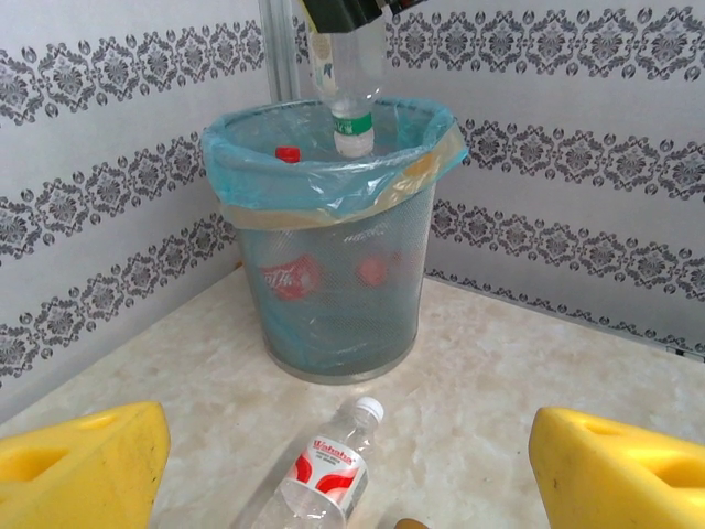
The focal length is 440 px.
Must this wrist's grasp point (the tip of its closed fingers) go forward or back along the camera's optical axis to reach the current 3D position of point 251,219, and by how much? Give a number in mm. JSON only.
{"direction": "forward", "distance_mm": 305}

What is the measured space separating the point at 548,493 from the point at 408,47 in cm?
63.9

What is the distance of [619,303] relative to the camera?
2.053 ft

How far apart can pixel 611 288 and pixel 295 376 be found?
1.530 ft

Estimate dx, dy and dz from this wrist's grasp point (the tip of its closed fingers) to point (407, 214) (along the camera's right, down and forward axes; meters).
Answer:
(0.057, -0.084, 0.312)

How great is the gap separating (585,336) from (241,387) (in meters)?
0.452

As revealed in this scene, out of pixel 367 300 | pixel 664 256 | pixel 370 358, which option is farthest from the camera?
pixel 664 256

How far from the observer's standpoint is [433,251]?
76.3 centimetres

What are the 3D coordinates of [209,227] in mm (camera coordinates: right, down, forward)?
(-222, -67, 711)

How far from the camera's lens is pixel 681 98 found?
0.477m

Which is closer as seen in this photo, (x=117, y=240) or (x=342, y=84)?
(x=342, y=84)

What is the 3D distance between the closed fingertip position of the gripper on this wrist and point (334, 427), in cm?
38.9

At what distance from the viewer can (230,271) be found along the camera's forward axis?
2.546ft

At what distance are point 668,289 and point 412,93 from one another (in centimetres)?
44.8

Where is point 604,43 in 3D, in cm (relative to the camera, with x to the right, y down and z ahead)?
(29.7, -25.7, 49.0)

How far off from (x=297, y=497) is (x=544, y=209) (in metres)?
0.500

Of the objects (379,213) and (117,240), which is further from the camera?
(117,240)

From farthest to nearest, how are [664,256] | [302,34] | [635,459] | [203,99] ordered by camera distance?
[302,34] → [203,99] → [664,256] → [635,459]

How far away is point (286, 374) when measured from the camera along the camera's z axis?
0.546 metres

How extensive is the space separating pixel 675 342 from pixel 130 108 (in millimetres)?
808

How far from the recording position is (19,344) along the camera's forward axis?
1.665ft

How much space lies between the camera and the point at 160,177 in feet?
2.005

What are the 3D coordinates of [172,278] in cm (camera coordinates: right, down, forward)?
(-26.9, 1.6, 67.3)

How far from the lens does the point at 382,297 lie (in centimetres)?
46.3

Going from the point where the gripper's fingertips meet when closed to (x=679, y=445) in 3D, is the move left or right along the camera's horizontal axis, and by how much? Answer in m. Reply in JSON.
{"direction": "right", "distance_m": 0.055}

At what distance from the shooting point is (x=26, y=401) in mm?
527

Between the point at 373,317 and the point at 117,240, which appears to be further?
the point at 117,240
